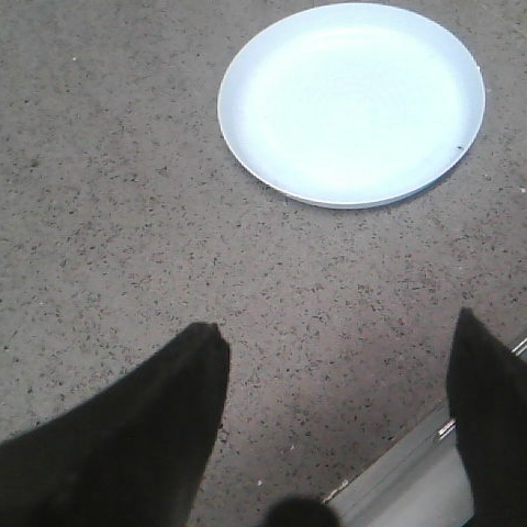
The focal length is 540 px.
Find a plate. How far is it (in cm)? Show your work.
Position in the image: (350, 103)
Edge pixels: (217, 105), (483, 105)
Apparent span = 483 - 217 = 266 px
Actual span ≈ 18.2 cm
Depth = focal length * actual span / apparent span = 540 * 18.2 / 266 = 36.9 cm
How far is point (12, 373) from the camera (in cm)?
30.8
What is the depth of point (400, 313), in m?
0.312
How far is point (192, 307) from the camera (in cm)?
32.1
